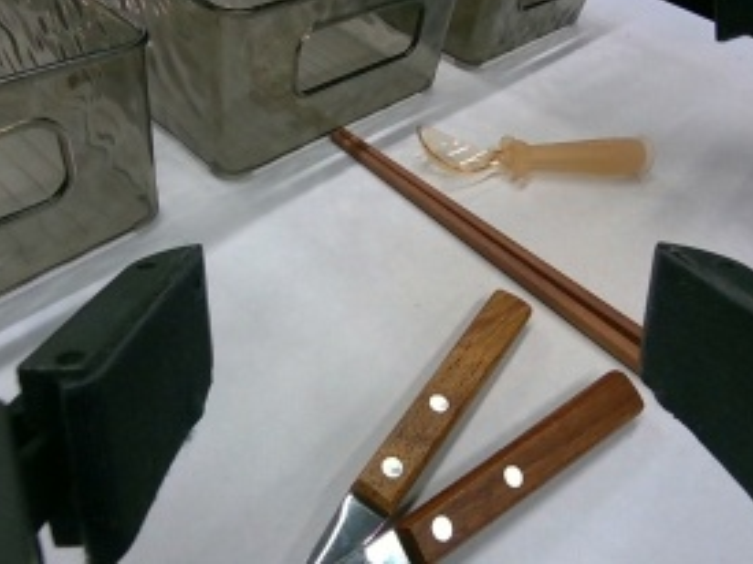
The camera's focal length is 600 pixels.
Prompt: The wooden handle at (381, 485) — how wide is it in reality?
Response: The width across the wooden handle at (381, 485) works out to 0.5 inches.

Prompt: Tell me how far into the scene the chopstick sits, measured from the camera.
Response: The distance from the camera to the chopstick is 9.1 inches.

Prompt: Estimate the distance that separates the translucent amber plastic spoon at (611, 157) and the wooden handle at (381, 485).
Response: Measured in 3D, the distance from the translucent amber plastic spoon at (611, 157) to the wooden handle at (381, 485) is 8.3 inches.

